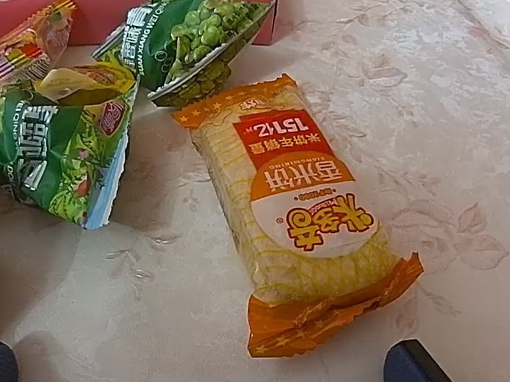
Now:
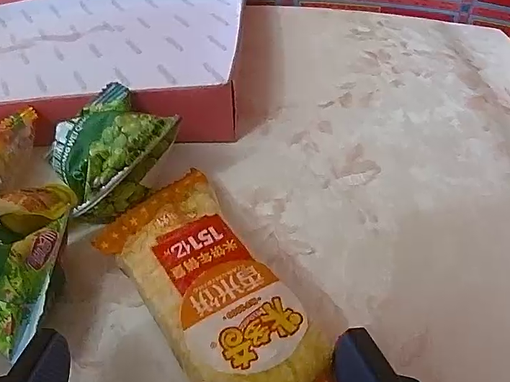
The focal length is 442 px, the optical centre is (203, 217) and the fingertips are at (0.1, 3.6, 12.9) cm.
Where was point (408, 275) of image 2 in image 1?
[450, 160]
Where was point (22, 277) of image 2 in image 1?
[96, 137]
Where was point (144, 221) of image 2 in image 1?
[229, 104]
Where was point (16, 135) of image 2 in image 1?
[50, 27]
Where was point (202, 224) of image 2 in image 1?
[288, 114]
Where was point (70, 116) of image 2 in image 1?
[136, 5]
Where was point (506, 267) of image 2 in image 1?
out of view
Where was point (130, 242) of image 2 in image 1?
[211, 118]
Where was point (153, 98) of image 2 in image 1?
out of view
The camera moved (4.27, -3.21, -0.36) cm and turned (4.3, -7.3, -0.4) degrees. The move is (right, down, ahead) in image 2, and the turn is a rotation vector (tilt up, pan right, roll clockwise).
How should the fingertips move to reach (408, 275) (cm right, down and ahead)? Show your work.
In image 1: (450, 160)
Lens distortion: too large to triangulate
Depth by eye ≈ 14.5 cm
Right of the camera ≈ 7.3 cm
Down from the camera ≈ 2.1 cm
From the fingertips = (right, down, depth) - fingertips = (7.3, 2.1, 14.5) - (0.1, 3.6, 12.9) = (7.2, -1.5, 1.6) cm
Between the fingers? no
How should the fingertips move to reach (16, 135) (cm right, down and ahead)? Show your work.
In image 1: (50, 27)
Lens distortion: significant, but it mostly cancels in the depth
Corrected for the turn = (50, 27) rotated by (-4.3, 7.3, 0.4) degrees = (115, 70)
Shift in x = 115 - 16 = 99 px
Pixels from centre = 115 - 203 = -88 px
Depth = (focal length * move right - pixels from centre * move ahead) / shift = (442 * 4.27 - (-88) * (-0.36)) / 99 = (1887.34 - 31.68) / 99 = 1855.66 / 99 = 18.7 cm
Right of the camera ≈ -8.6 cm
Down from the camera ≈ -3.8 cm
From the fingertips = (right, down, depth) - fingertips = (-8.6, -3.8, 18.7) - (0.1, 3.6, 12.9) = (-8.7, -7.4, 5.8) cm
Between the fingers? no
